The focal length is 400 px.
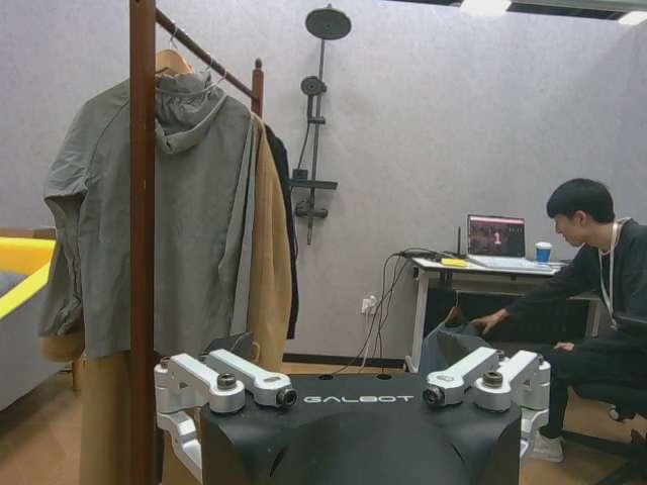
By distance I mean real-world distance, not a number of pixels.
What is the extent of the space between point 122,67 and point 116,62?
0.095 metres

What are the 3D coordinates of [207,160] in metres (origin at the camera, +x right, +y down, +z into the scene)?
(-0.268, -0.198, 0.903)

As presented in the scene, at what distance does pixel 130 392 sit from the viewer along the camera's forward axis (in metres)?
0.998

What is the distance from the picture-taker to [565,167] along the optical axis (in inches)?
94.64

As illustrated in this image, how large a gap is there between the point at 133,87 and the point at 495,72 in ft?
7.145

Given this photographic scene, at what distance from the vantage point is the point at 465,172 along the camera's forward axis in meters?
2.392

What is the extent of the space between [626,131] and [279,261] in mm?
2413

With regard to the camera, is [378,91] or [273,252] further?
[378,91]

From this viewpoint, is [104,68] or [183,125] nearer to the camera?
[183,125]

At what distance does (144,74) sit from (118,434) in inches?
33.83

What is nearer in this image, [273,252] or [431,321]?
[273,252]

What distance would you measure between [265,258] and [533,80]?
219.4 cm

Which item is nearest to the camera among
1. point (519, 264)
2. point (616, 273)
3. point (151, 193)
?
point (151, 193)

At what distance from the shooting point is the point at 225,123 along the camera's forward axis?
0.900 meters

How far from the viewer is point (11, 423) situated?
65.37 inches

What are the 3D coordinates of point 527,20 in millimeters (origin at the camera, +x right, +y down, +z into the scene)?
(1154, -1301, 2264)

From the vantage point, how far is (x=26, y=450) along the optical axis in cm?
150.4

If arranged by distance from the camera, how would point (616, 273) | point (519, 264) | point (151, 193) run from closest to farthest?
point (151, 193) → point (616, 273) → point (519, 264)

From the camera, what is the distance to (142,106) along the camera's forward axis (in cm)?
81.3

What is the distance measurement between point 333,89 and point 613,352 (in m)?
1.863

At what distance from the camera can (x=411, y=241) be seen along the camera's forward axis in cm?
243.3

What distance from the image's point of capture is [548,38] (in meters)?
2.315

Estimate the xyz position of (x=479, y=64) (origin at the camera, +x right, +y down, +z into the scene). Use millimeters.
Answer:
(902, -1076, 2322)
